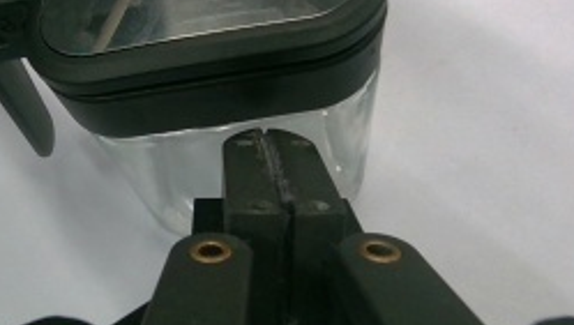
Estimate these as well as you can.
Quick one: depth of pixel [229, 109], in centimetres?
9.0 cm

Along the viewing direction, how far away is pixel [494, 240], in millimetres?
161 mm

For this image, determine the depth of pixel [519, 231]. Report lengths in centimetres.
16.1 cm

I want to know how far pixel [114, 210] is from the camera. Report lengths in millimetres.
174 mm

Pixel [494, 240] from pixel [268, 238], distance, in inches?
4.2 in

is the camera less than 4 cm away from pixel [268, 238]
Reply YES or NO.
NO

